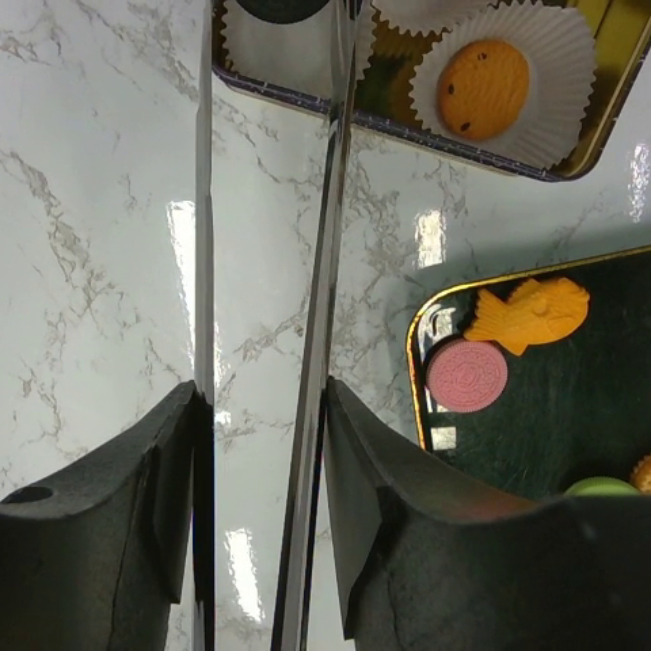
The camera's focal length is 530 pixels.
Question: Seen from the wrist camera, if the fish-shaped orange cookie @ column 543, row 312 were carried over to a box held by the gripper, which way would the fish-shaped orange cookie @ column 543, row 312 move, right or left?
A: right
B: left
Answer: B

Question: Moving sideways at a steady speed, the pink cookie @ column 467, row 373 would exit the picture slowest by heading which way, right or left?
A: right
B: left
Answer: B

